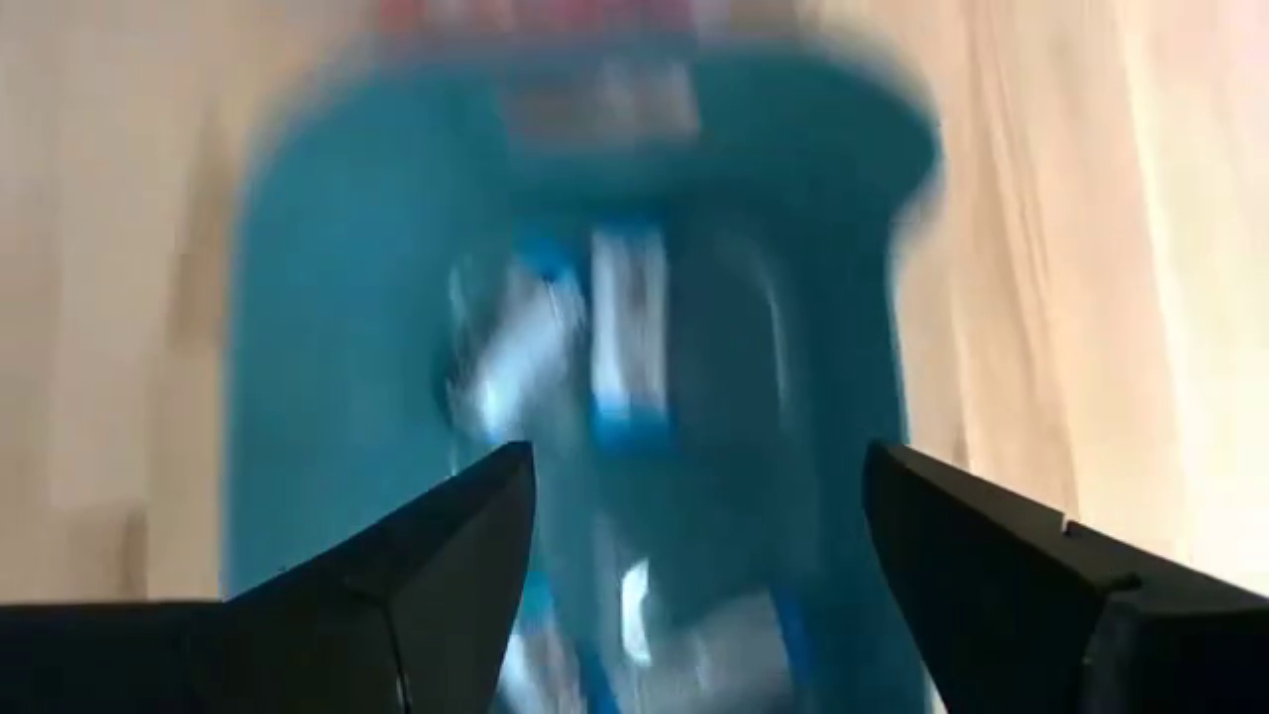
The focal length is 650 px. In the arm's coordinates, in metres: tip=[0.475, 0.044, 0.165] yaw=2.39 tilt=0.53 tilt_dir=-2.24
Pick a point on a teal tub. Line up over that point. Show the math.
Teal tub: at (403, 187)
Where the gripper would land: (691, 467)
Error right in the picture ≈ -0.095 m
Error up in the picture ≈ 0.090 m
Picture right, in the arm's axes = (cos(yaw), sin(yaw)) = (cos(2.39), sin(2.39)) = (-0.731, 0.683)
Picture up, in the arm's axes = (-sin(yaw), cos(yaw)) = (-0.683, -0.731)
Move = error right × picture right + error up × picture up = -0.095 × (-0.731, 0.683) + 0.090 × (-0.683, -0.731) = (0.008, -0.131) m
Goal = tip + move = (0.475, 0.044) + (0.008, -0.131) = (0.483, -0.087) m
Distance to move = √(0.008² + (-0.131)²) = 0.131 m
Lined up before moving (within 0.02 m)? 0.131 ≥ 0.02, so no
